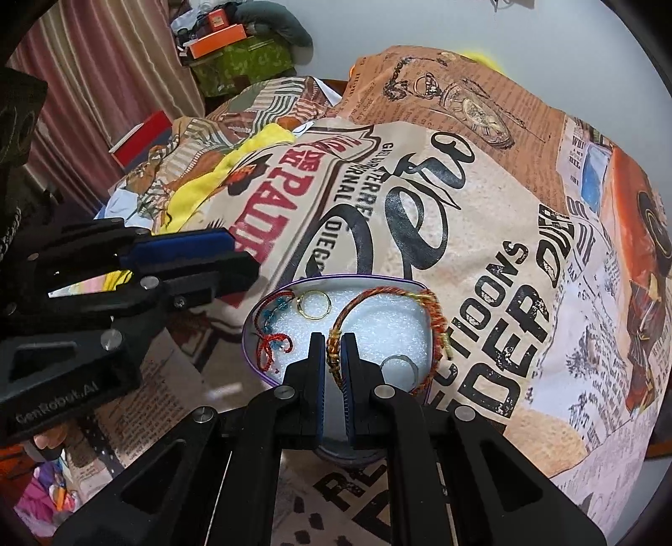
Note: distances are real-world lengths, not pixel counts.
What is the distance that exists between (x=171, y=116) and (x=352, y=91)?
144.7 centimetres

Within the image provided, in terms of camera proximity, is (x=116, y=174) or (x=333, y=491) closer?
(x=333, y=491)

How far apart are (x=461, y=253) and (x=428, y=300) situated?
0.061m

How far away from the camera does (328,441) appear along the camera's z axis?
0.344 ft

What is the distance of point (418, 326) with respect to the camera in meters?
0.130

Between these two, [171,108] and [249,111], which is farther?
[171,108]

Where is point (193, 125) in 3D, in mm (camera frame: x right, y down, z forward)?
(-433, -492, 653)

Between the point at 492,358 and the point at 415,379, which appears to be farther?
the point at 492,358

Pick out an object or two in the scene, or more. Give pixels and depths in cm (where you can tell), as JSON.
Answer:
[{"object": "bedspread", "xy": [483, 235], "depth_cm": 15.7}, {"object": "heart-shaped tin", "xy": [269, 380]}, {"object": "small clear ring", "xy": [399, 366]}, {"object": "thin gold ring", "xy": [314, 305]}, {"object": "braided red-and-yellow bracelet", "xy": [437, 319]}, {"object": "red-and-blue thread bracelet", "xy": [273, 336]}]

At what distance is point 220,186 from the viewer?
0.225 m

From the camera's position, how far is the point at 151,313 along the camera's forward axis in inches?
2.66

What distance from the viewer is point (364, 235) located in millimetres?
174

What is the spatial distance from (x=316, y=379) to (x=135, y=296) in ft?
0.223

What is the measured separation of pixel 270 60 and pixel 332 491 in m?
1.619

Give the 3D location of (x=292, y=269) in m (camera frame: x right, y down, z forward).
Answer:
(-0.024, -0.006, 0.176)

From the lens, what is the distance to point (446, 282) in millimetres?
159

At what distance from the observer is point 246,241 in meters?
0.176

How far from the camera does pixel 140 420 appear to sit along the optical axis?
0.385ft
